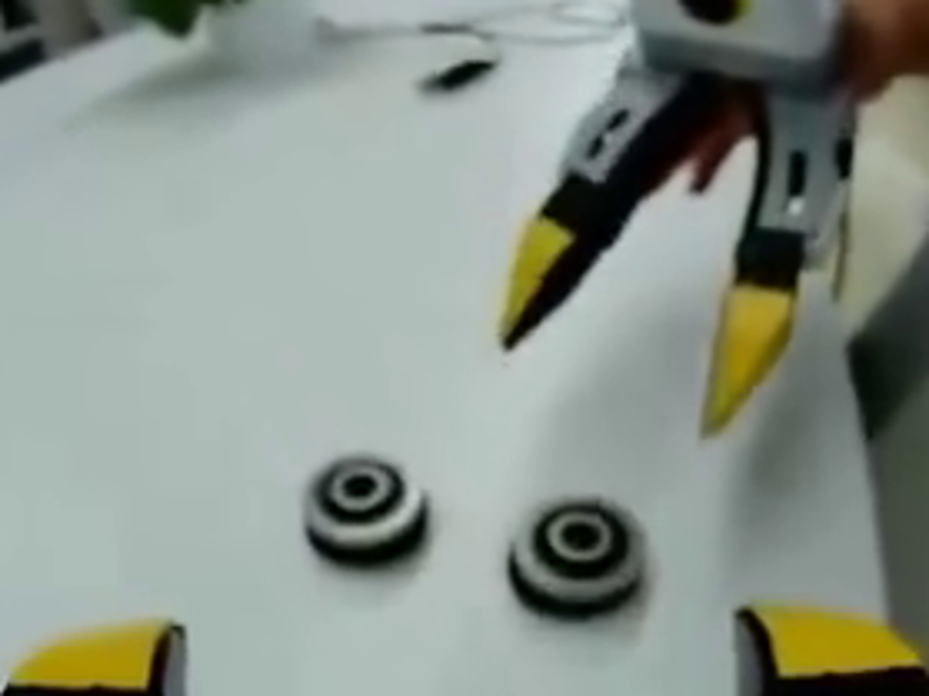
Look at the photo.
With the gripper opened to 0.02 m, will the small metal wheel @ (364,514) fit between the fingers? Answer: No.
